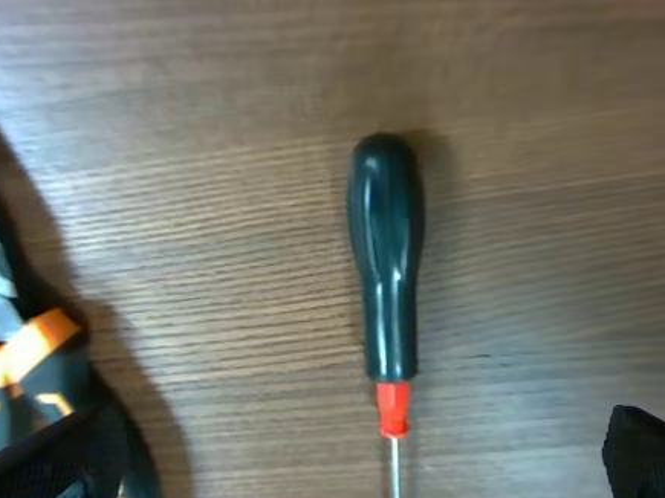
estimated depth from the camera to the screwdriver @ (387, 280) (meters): 0.148
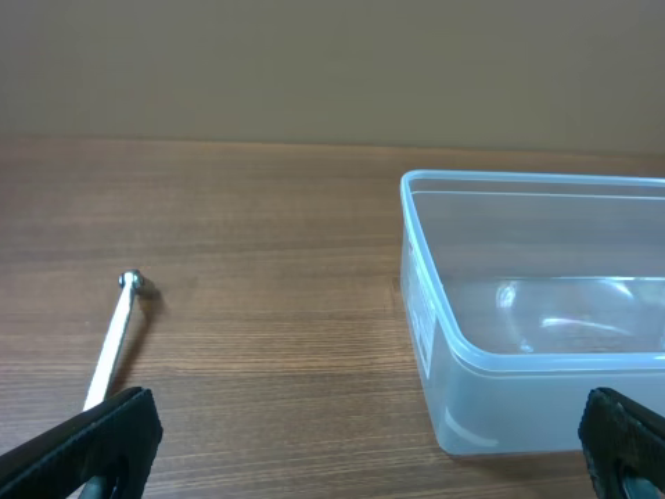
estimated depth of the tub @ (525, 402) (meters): 0.210
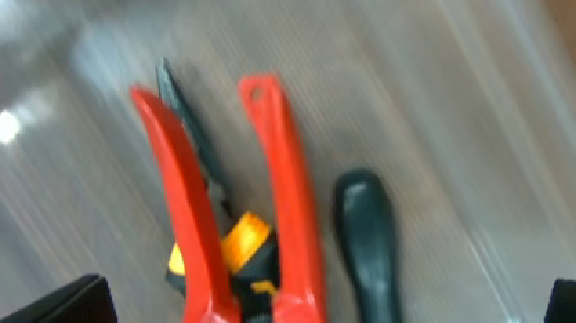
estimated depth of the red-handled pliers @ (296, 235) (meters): 0.151
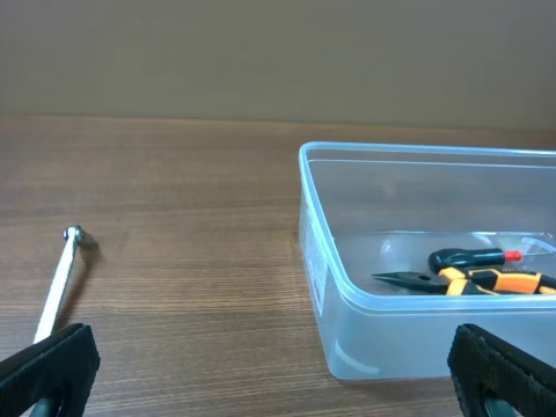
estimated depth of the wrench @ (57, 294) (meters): 0.285
